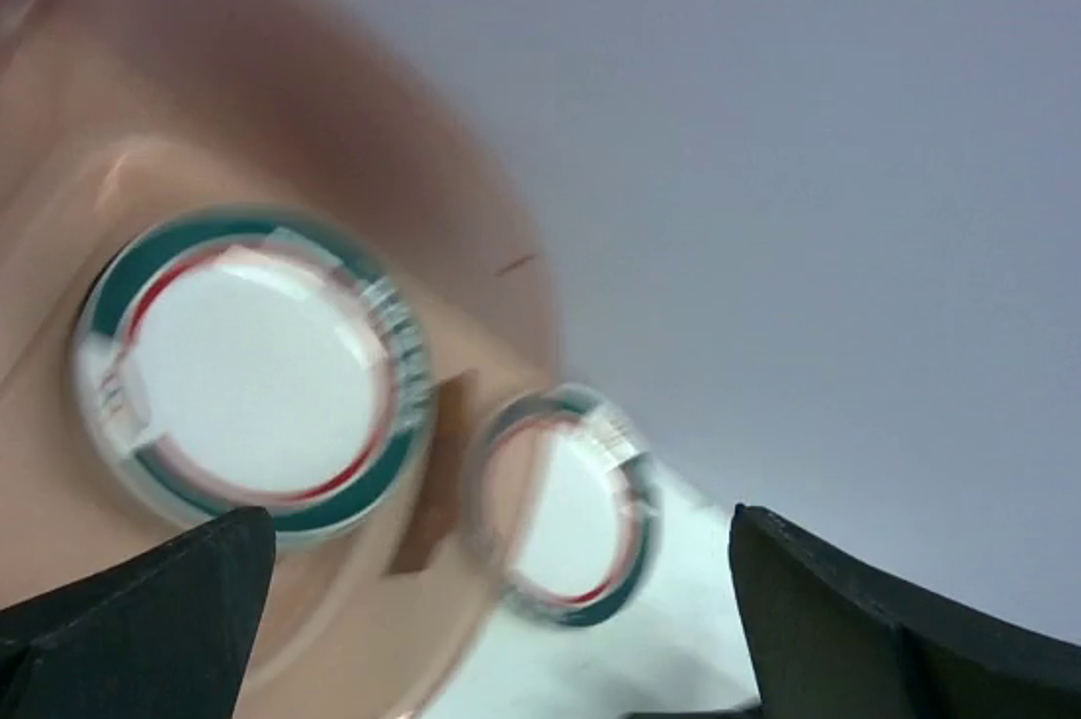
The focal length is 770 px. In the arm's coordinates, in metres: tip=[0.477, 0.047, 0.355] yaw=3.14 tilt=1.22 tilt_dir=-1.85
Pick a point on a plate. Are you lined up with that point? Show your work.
Plate: at (253, 370)
Spot straight below the gripper: (146, 590)
Error right in the picture ≈ 0.033 m
Error up in the picture ≈ 0.120 m
Picture right, in the arm's axes = (cos(yaw), sin(yaw)) = (cos(3.14), sin(3.14)) = (-1.000, 0.002)
Picture up, in the arm's axes = (-sin(yaw), cos(yaw)) = (-0.002, -1.000)
Move = error right × picture right + error up × picture up = 0.033 × (-1.000, 0.002) + 0.120 × (-0.002, -1.000) = (-0.033, -0.120) m
New position = tip + move = (0.477, 0.047) + (-0.033, -0.120) = (0.444, -0.073) m
Distance to move = √((-0.033)² + (-0.120)²) = 0.124 m
Lined up (within 0.02 m)? 0.124 ≥ 0.02, so no
